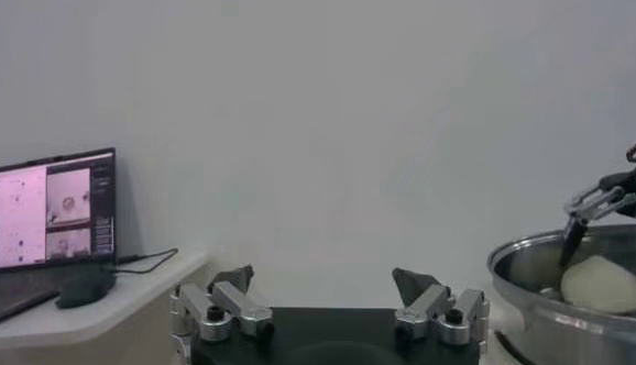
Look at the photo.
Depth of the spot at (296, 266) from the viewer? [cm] 74.4 centimeters
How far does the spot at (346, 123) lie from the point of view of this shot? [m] 0.713 meters
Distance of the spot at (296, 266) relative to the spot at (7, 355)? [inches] 30.5 inches
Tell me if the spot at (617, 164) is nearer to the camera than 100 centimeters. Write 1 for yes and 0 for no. 1
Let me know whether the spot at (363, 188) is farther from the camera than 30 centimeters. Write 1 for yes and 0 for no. 1
